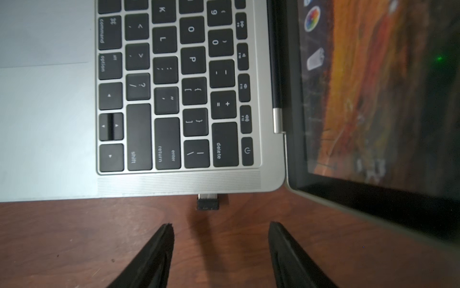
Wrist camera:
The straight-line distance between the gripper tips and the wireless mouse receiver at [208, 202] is 21 millimetres.
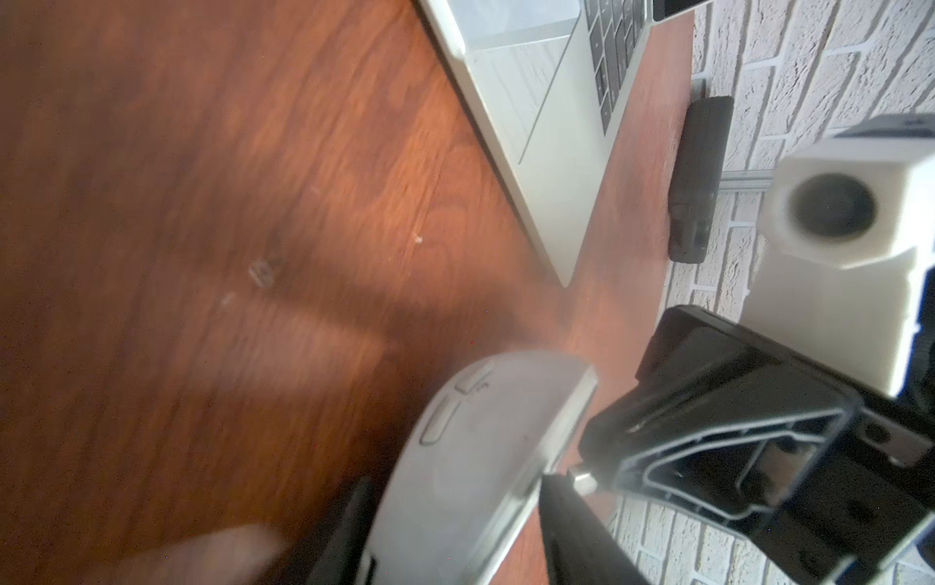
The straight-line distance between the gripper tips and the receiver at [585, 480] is 49 millimetres.
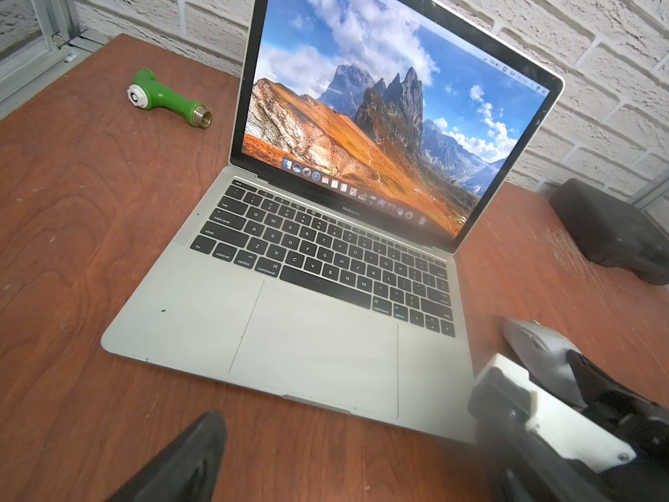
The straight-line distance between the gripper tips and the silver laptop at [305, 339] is 156 millimetres.
